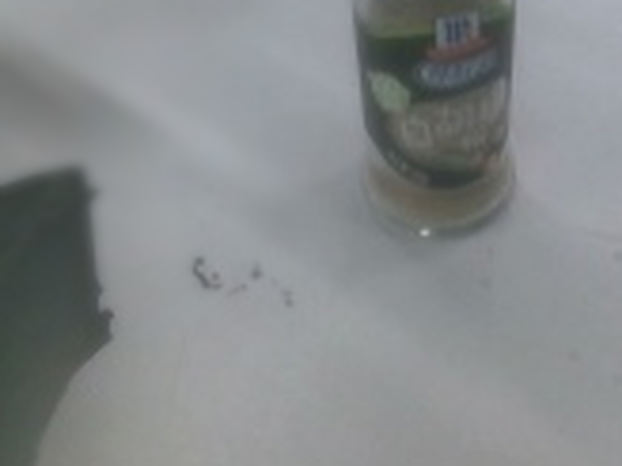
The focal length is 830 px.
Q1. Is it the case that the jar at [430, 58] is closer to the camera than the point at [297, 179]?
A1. yep

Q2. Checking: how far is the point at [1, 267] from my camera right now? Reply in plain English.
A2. Estimated at 0.074 m.

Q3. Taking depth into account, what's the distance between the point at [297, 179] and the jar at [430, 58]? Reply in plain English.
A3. Somewhere around 0.071 m.

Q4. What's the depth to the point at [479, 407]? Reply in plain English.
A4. Maybe 0.183 m.

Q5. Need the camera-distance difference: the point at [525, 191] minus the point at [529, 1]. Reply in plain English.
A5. Just about -0.059 m.

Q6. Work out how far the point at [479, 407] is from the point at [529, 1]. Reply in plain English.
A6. I get 0.162 m.

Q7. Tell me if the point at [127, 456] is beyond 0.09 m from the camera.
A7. yep

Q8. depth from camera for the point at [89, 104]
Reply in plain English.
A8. 0.270 m, roughly.

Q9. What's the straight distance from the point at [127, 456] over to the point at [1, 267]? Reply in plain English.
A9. 0.120 m

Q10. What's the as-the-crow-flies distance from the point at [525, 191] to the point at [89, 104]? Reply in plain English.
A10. Close to 0.142 m.

